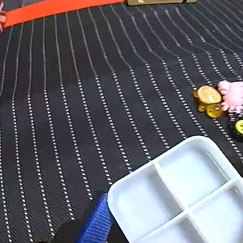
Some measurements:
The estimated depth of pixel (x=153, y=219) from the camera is 107 millimeters.
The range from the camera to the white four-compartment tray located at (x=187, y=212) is 104 millimeters.
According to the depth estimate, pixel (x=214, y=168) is 113 millimeters from the camera.
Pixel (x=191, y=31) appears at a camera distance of 365 millimeters.
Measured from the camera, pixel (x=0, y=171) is 235 millimeters away.
